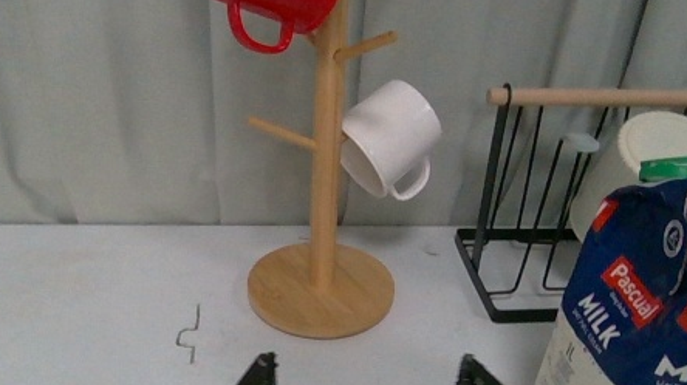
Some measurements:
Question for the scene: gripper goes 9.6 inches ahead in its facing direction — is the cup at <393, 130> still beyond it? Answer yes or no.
Yes
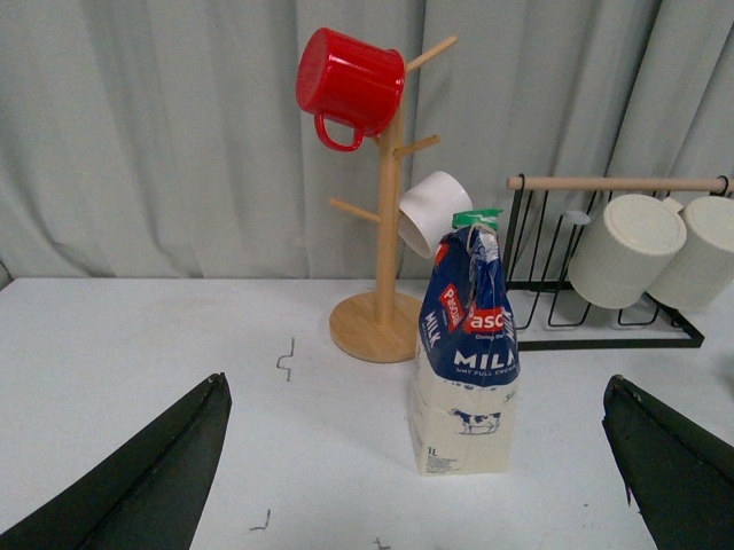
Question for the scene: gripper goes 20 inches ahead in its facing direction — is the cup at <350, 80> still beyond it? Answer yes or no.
No
